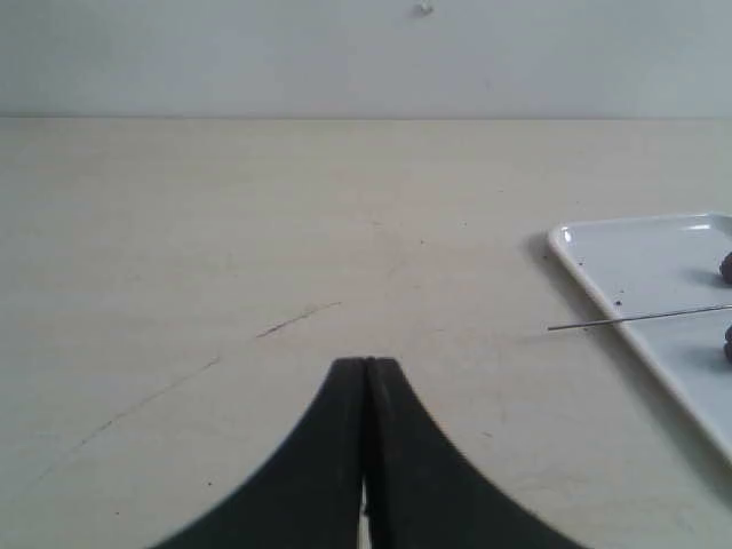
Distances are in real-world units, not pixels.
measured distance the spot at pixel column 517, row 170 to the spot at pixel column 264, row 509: 55.1 centimetres
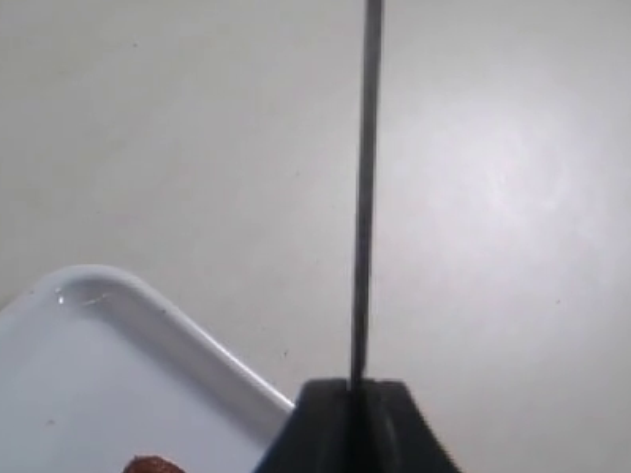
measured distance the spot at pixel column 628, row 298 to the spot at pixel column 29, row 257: 36.0 centimetres
